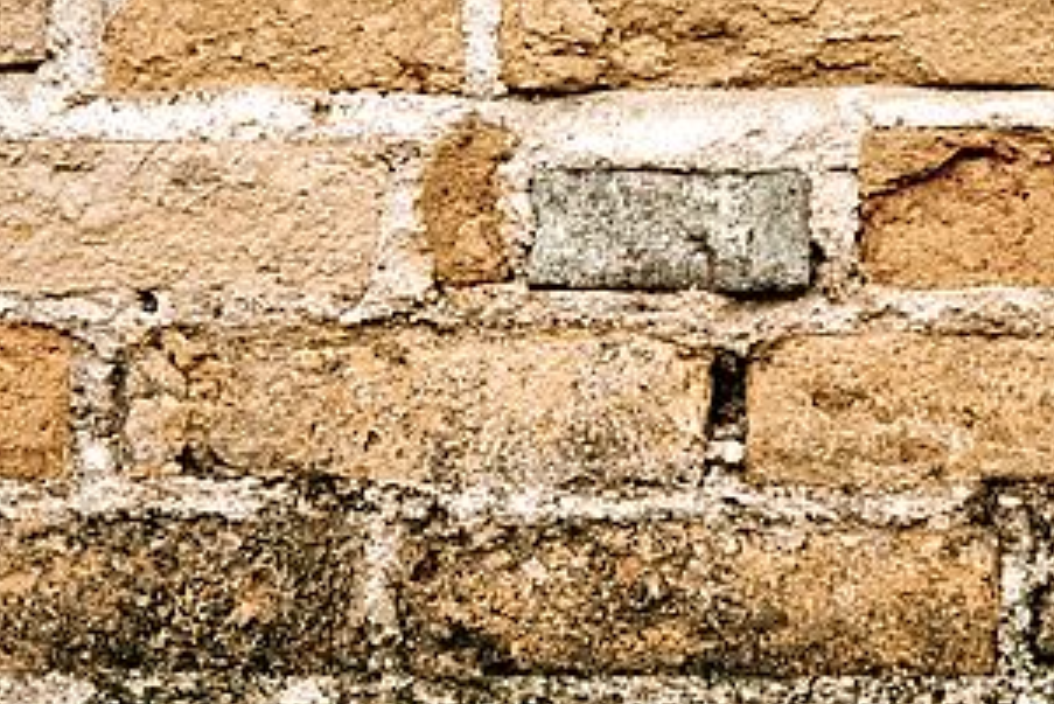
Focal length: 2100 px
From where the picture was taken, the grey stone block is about 0.784 m away.
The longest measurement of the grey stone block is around 0.103 m.
